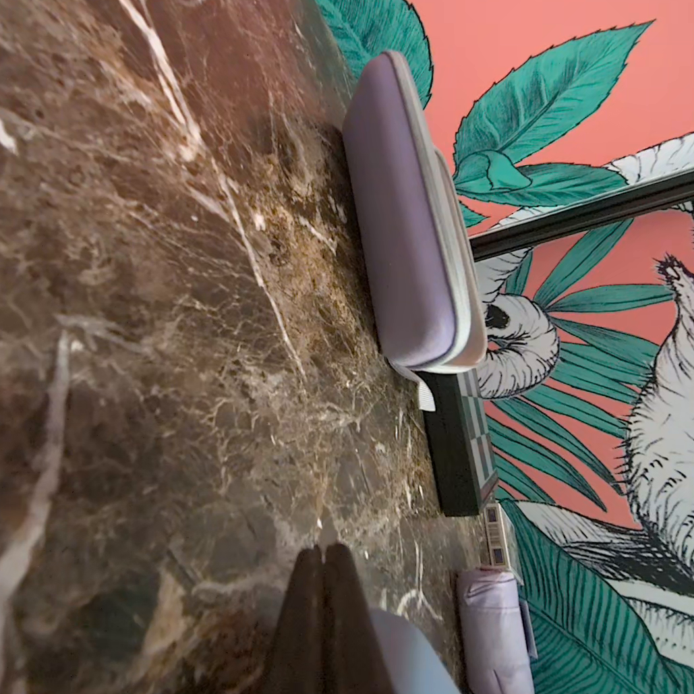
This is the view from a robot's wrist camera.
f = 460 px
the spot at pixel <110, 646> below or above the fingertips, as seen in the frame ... Below.
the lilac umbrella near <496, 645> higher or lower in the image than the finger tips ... Lower.
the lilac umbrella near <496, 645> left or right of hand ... Right.
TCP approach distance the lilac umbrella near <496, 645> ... 0.106 meters.
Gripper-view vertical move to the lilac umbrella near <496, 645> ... Down.
